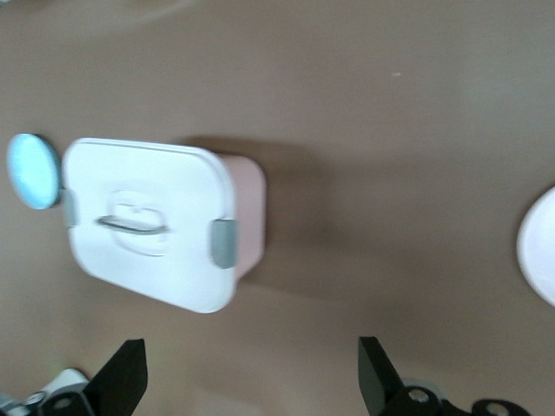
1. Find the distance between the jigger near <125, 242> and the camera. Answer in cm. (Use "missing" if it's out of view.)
missing
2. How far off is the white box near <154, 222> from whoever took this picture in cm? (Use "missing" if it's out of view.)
52.2cm
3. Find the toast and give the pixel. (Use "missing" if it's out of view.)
missing
